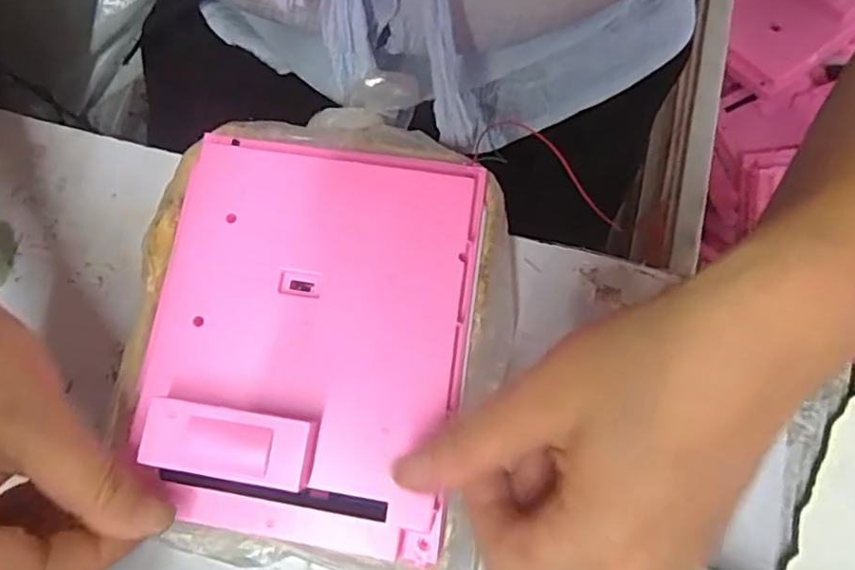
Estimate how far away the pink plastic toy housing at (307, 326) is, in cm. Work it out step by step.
Edge pixels: (334, 148), (277, 542)
Real size ≈ 15.8 cm
Size in pixels = √((334 - 277)² + (542 - 148)²) = 398 px
Focal length ≈ 640 px
Depth = focal length · real size / size in pixels = 640 · 15.8 / 398 = 25.4 cm
